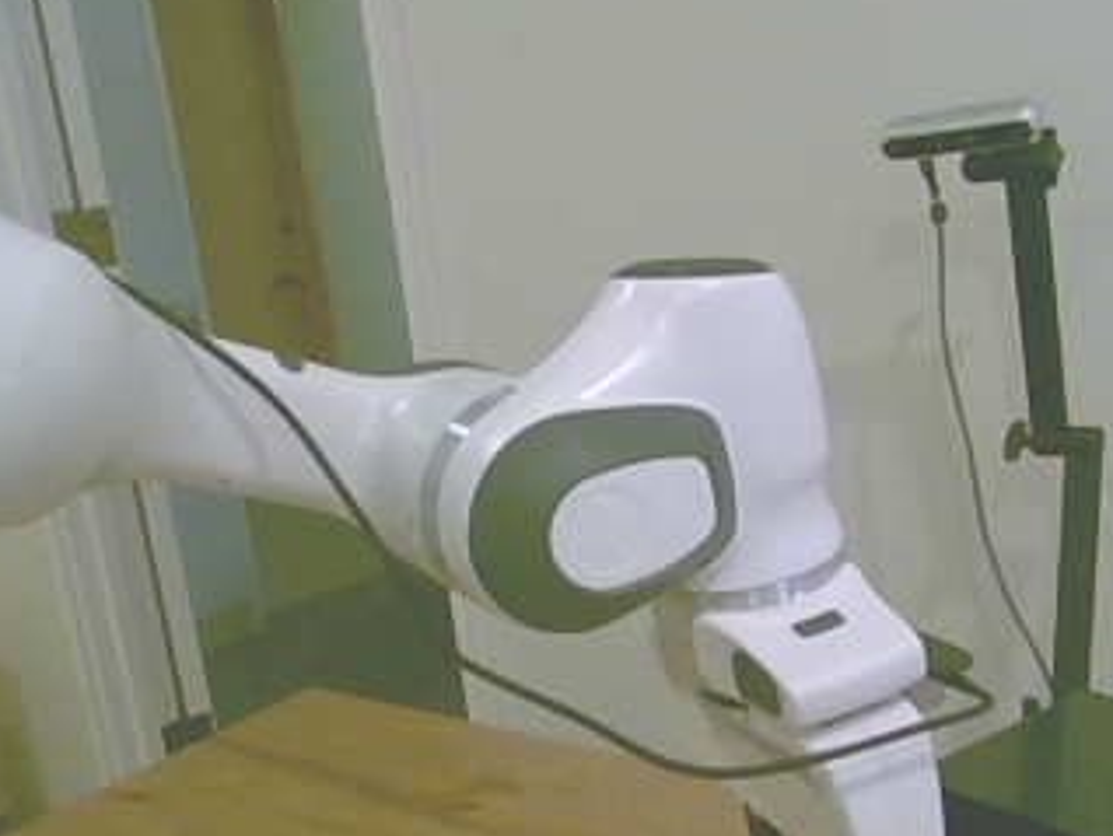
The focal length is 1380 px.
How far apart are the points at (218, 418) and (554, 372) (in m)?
0.138
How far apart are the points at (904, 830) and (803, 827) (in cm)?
5.6
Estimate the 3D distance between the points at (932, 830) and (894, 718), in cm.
4.7
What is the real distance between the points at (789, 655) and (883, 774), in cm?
5.8
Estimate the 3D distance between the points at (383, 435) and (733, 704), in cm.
19.0
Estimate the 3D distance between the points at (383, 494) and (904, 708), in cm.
23.1
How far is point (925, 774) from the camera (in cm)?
54.1
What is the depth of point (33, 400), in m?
0.418
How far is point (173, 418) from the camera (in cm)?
54.1
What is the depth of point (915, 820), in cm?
54.2
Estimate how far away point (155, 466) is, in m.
0.544
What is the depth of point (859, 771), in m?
0.533
